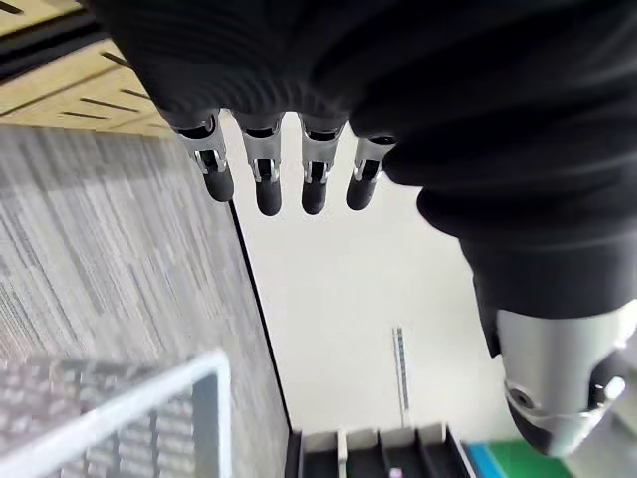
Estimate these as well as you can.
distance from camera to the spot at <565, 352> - 0.086m
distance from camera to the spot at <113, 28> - 0.063m
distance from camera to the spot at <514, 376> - 0.121m
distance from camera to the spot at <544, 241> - 0.060m
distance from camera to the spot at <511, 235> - 0.063m
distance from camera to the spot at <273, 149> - 0.144m
